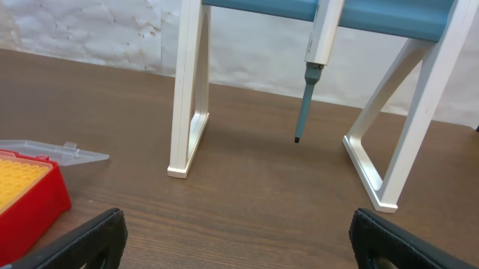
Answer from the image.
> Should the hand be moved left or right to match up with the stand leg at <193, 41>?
Going by the photo, left.
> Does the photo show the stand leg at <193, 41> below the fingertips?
No.
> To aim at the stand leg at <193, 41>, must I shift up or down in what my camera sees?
In the picture, up.
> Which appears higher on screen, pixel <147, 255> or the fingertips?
In the photo, the fingertips appear higher than pixel <147, 255>.
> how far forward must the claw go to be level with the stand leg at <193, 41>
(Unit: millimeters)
The stand leg at <193, 41>: 210 mm.
